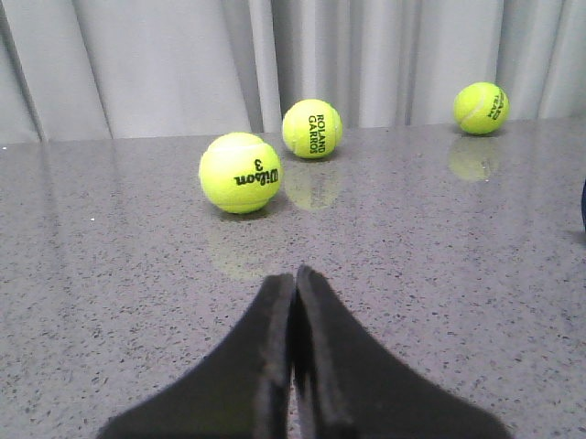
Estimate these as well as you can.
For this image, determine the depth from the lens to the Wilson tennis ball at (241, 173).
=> 0.346 m
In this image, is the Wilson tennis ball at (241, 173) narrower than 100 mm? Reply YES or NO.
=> YES
